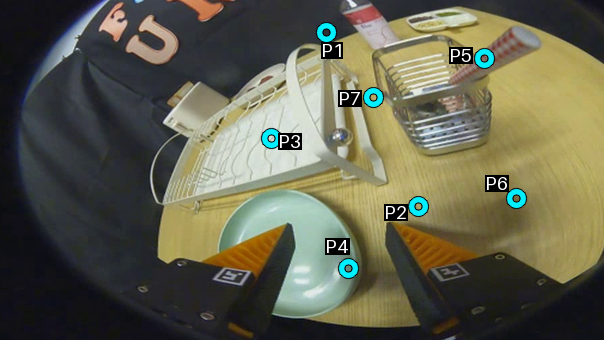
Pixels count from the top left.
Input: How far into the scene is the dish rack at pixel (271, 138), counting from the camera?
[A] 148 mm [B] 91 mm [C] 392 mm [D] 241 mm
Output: C
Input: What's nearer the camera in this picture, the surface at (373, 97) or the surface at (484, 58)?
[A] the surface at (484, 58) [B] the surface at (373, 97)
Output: A
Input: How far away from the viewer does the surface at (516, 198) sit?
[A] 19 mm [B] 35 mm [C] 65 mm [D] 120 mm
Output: D
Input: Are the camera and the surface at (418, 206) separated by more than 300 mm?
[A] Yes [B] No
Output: B
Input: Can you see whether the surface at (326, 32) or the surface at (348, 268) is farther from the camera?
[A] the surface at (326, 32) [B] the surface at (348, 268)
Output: A
